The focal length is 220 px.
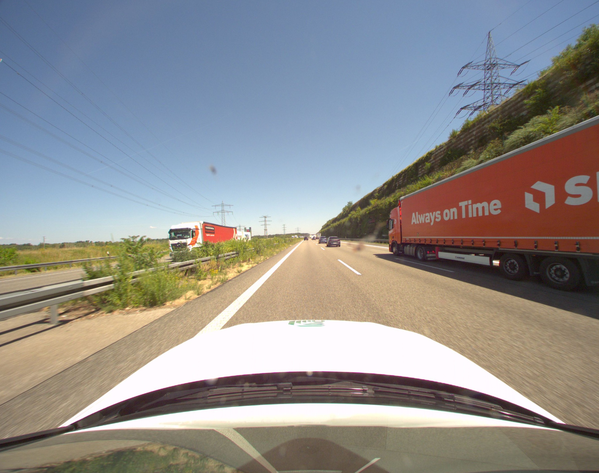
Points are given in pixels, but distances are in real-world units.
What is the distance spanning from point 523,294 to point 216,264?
1019 centimetres

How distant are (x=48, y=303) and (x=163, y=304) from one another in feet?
6.01

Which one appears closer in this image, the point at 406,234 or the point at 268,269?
the point at 268,269

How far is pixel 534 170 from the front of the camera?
6.31 metres

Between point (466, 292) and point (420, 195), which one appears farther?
point (420, 195)

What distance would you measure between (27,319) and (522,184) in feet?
42.2

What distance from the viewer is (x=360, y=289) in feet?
21.1

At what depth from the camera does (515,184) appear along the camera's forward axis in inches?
270

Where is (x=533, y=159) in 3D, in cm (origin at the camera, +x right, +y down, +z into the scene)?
(647, -209, 630)

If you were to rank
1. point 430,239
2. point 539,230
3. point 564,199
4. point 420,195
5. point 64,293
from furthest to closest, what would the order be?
point 420,195 → point 430,239 → point 539,230 → point 564,199 → point 64,293

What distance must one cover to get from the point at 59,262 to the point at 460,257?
30729mm

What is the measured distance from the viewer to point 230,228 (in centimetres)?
3700

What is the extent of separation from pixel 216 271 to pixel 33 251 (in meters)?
29.4

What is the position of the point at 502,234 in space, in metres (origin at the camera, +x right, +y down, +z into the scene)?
(6.55, -0.03, 7.39)

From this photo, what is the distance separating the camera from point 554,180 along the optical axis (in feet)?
19.0

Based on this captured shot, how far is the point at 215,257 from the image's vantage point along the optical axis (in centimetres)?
1023

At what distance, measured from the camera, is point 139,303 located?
17.2ft

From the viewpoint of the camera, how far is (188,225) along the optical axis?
78.6 ft

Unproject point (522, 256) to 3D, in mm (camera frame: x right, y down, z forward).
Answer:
(6690, 631, 6843)

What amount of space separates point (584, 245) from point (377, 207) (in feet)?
163

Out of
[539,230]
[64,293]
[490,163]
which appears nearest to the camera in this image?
[64,293]

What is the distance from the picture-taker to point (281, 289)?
658 cm
